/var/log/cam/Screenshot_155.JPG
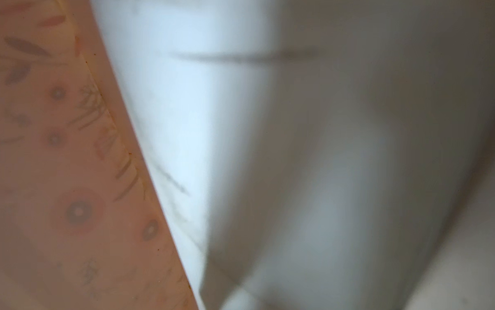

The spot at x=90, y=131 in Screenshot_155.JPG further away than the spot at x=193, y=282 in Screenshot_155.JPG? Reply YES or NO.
YES
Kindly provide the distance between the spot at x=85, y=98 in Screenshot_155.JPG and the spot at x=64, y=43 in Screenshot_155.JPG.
roughly 1.1 inches
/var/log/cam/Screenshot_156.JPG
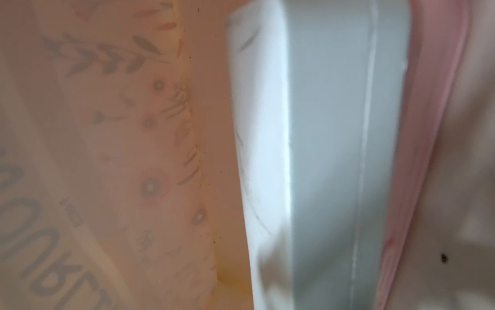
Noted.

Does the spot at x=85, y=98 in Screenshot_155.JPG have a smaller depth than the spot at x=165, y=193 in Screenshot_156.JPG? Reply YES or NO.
YES
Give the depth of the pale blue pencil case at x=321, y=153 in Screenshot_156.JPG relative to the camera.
roughly 2.2 inches
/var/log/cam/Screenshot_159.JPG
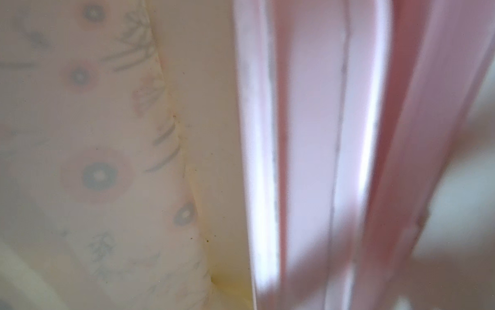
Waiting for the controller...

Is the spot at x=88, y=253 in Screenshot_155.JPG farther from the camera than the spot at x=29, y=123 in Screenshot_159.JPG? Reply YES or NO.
YES
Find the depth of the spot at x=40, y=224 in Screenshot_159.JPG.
roughly 5.3 inches
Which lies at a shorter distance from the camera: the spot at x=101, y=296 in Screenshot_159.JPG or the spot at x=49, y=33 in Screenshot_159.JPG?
the spot at x=49, y=33 in Screenshot_159.JPG
